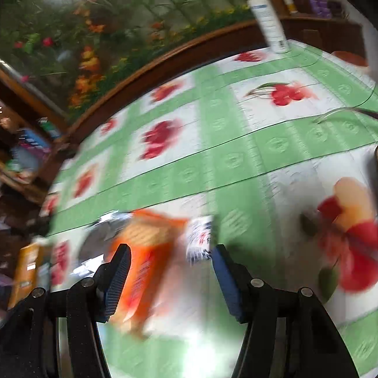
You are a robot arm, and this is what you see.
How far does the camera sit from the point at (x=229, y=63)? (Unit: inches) Estimated at 12.9in.
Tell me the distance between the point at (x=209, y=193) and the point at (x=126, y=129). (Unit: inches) It comes to 11.8in.
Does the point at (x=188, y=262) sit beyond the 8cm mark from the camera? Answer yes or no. yes
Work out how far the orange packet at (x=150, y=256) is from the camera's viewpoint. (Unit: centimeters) That's 14.5cm.
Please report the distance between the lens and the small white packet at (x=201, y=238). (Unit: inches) Looks like 6.1in.
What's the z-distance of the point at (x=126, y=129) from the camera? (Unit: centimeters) It's roughly 38.4cm from the lens.
